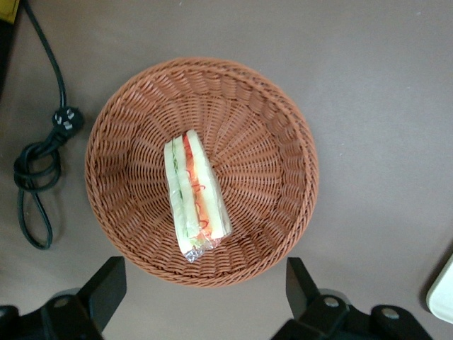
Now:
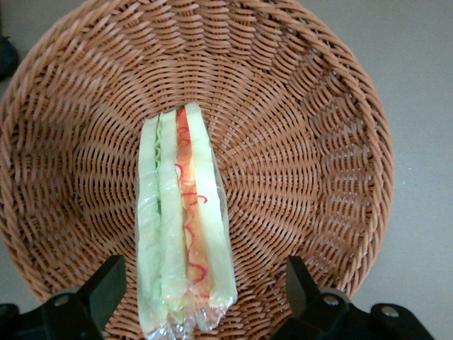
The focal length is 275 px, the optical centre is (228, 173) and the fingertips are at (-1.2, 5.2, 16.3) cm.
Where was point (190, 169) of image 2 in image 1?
[194, 172]
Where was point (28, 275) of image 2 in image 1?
[117, 243]
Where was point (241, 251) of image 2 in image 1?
[237, 214]
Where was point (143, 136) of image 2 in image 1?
[165, 155]
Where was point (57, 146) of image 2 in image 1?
[117, 167]
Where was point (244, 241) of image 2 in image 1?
[238, 207]
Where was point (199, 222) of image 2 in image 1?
[202, 199]
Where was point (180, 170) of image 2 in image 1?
[189, 173]
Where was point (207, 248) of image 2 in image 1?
[207, 212]
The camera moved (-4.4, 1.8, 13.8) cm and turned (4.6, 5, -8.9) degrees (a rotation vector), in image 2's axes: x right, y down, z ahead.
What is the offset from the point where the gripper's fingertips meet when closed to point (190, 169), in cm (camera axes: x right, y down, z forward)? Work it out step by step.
Match in image 1: (194, 172)
Lens distortion: small
With the camera's turn undone = (194, 172) rotated by (-4.6, -5, 8.9) degrees = (168, 187)
Shift in x = 168 - 190 = -22 px
Pixels from centre = 168 - 228 = -60 px
Depth = (focal length × move right - pixels from centre × move ahead) / shift = (275 × (-4.4) - (-60) × 13.8) / (-22) = (-1210 - (-828)) / (-22) = -382 / (-22) = 17.4 cm
Right of the camera = (x - centre x) × depth / focal length = (190 - 228) × 17.4 / 275 = -2.4 cm
Down from the camera = (y - centre y) × depth / focal length = (169 - 173) × 17.4 / 275 = -0.3 cm
Offset = (right, down, depth) - fingertips = (-2.4, -0.3, 17.4) - (-1.2, 5.2, 16.3) = (-1.2, -5.5, 1.1) cm
Would closing now pinch that exact spot? no
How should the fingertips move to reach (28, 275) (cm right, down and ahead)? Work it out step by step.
Match in image 1: (117, 243)
Lens distortion: small
With the camera's turn undone = (117, 243) rotated by (-4.6, -5, 8.9) degrees = (73, 249)
Shift in x = 73 - 28 = 45 px
Pixels from centre = 73 - 228 = -155 px
Depth = (focal length × move right - pixels from centre × move ahead) / shift = (275 × (-4.4) - (-155) × 13.8) / 45 = (-1210 - (-2139)) / 45 = 929 / 45 = 20.6 cm
Right of the camera = (x - centre x) × depth / focal length = (28 - 228) × 20.6 / 275 = -15.0 cm
Down from the camera = (y - centre y) × depth / focal length = (275 - 173) × 20.6 / 275 = 7.6 cm
Offset = (right, down, depth) - fingertips = (-15.0, 7.6, 20.6) - (-1.2, 5.2, 16.3) = (-13.8, 2.4, 4.3) cm
Would closing now pinch that exact spot? no
